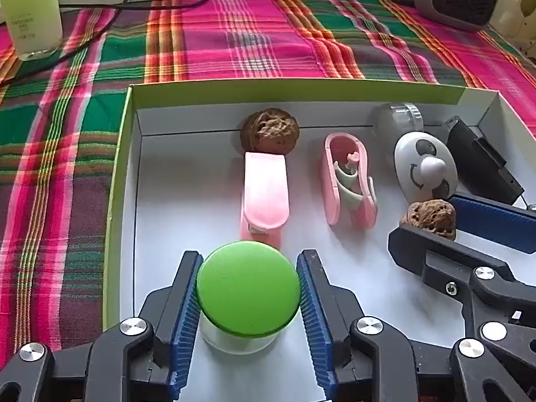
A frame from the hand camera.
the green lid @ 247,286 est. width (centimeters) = 3.0
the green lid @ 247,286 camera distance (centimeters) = 9.7
